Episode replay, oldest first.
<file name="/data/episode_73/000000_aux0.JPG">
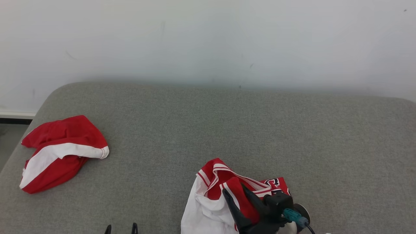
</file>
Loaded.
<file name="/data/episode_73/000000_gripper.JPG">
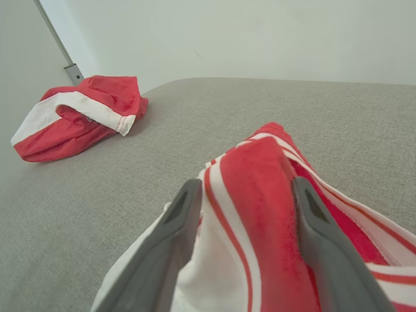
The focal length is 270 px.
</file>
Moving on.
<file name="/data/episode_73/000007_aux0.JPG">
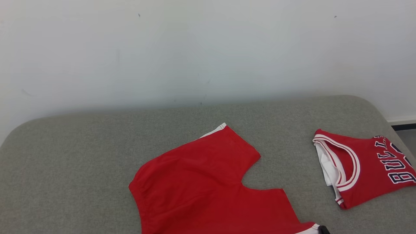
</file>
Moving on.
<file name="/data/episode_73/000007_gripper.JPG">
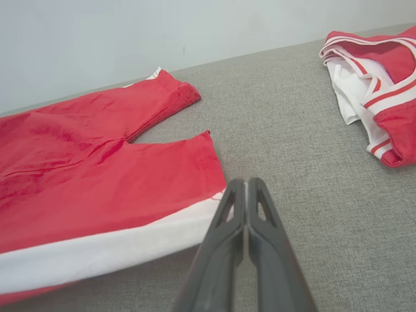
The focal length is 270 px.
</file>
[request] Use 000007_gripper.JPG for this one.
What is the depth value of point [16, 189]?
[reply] 26.9 cm
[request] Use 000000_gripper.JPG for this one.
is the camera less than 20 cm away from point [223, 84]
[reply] No
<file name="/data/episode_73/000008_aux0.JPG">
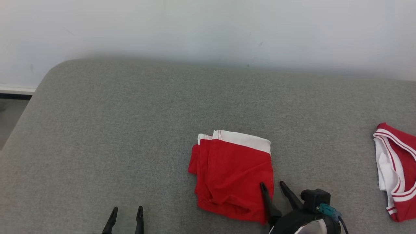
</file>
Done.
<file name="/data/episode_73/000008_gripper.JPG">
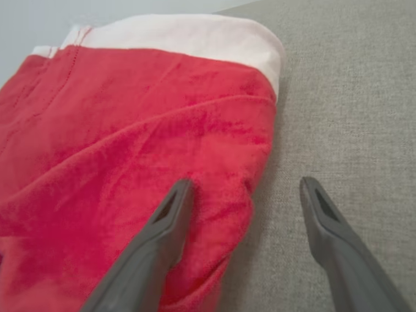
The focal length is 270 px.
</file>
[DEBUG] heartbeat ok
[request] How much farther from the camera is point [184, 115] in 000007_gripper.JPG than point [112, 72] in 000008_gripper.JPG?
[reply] 14.5 cm
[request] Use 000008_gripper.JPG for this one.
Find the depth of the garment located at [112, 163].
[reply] 12.8 cm
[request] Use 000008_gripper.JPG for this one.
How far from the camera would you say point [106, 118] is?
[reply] 14.3 cm
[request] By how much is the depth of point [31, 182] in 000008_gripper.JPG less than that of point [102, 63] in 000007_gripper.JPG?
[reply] 54.9 cm
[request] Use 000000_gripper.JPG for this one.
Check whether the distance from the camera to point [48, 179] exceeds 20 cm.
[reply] Yes
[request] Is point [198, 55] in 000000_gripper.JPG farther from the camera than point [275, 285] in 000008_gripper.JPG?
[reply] Yes
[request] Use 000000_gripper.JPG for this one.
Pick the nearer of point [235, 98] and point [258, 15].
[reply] Point [235, 98]
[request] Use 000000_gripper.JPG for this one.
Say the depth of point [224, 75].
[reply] 75.2 cm
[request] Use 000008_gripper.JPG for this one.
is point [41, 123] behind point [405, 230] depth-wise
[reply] Yes
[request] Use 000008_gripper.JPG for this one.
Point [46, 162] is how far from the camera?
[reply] 13.8 cm
